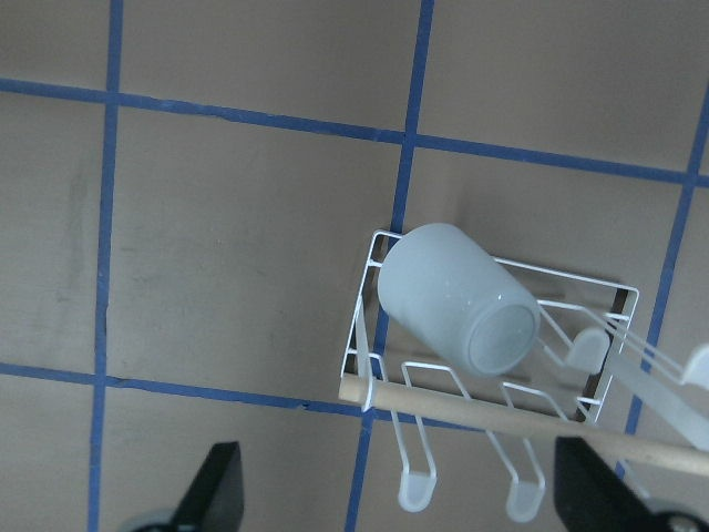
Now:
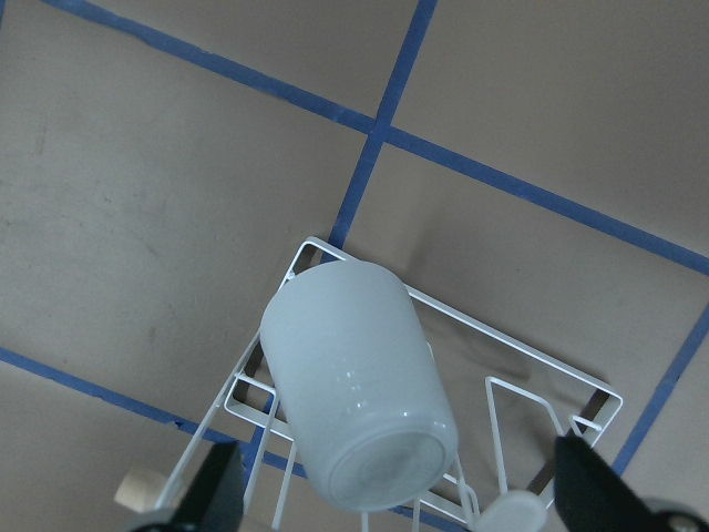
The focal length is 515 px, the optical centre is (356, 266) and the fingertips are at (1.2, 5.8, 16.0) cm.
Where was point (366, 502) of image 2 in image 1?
[494, 366]
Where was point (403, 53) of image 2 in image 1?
[414, 80]
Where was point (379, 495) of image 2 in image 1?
[501, 359]
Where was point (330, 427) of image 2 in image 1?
[456, 320]
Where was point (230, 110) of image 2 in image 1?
[299, 152]
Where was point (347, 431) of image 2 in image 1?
[468, 318]
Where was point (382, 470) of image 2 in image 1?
[498, 339]
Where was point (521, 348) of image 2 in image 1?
[552, 272]
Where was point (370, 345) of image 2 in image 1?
[462, 268]
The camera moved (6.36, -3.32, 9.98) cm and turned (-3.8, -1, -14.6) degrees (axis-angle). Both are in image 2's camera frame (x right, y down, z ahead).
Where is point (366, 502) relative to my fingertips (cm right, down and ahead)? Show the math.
Same point in image 1: (494, 366)
Lens distortion: small
Corrected for the turn = (494, 366) rotated by (3.8, 1, 14.6) degrees = (477, 364)
Shift in y = 364 - 502 = -138 px
Pixels from centre = 364 - 266 = 98 px
Depth = (focal length * move down - pixels from centre * move ahead) / shift = (515 * (-3.32) - 98 * 9.98) / (-138) = (-1709.8 - 978.04) / (-138) = -2687.84 / (-138) = 19.5 cm
Right of the camera = (x - centre x) * depth / focal length = (366 - 356) * 19.5 / 515 = 0.4 cm
Down from the camera = (y - centre y) * depth / focal length = (502 - 266) * 19.5 / 515 = 8.9 cm
From the fingertips = (right, down, depth) - fingertips = (0.4, 8.9, 19.5) - (1.2, 5.8, 16.0) = (-0.8, 3.1, 3.5) cm
Would the fingertips close on that exact spot? no
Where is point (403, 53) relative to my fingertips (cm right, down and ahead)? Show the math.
Same point in image 1: (414, 80)
Lens distortion: small
Corrected for the turn = (414, 80) rotated by (3.8, 1, 14.6) degrees = (475, 63)
Shift in x = 475 - 403 = 72 px
Pixels from centre = 475 - 356 = 119 px
Depth = (focal length * move right - pixels from centre * move ahead) / shift = (515 * 6.36 - 119 * 9.98) / 72 = (3275.4 - 1187.62) / 72 = 2087.78 / 72 = 29.0 cm
Right of the camera = (x - centre x) * depth / focal length = (403 - 356) * 29.0 / 515 = 2.6 cm
Down from the camera = (y - centre y) * depth / focal length = (53 - 266) * 29.0 / 515 = -12.0 cm
From the fingertips = (right, down, depth) - fingertips = (2.6, -12.0, 29.0) - (1.2, 5.8, 16.0) = (1.4, -17.8, 13.0) cm
Would the fingertips close on that exact spot? no
